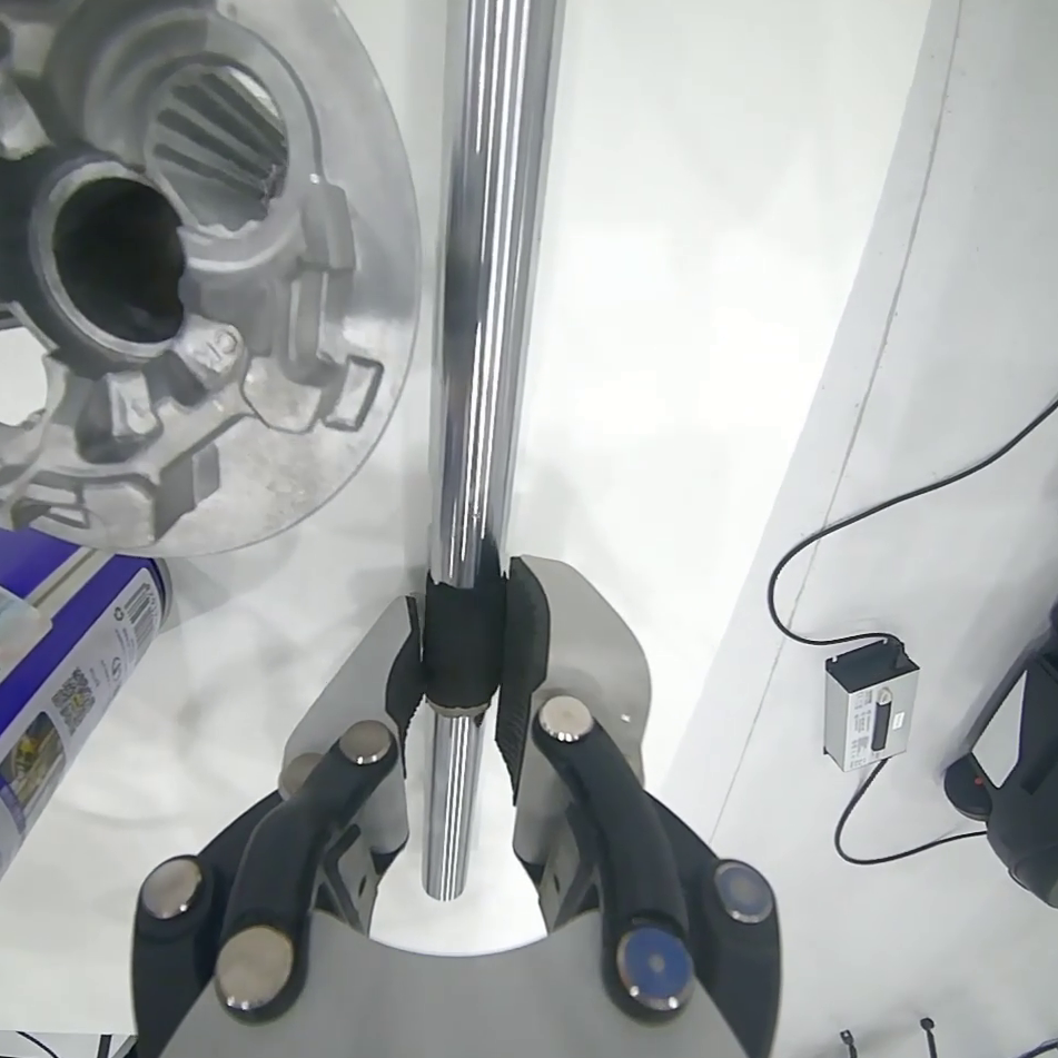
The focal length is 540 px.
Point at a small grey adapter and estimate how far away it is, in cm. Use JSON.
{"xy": [868, 703], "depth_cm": 86.1}
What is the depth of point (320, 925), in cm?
6.2
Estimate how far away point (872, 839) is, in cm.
117.6
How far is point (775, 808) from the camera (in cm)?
106.6
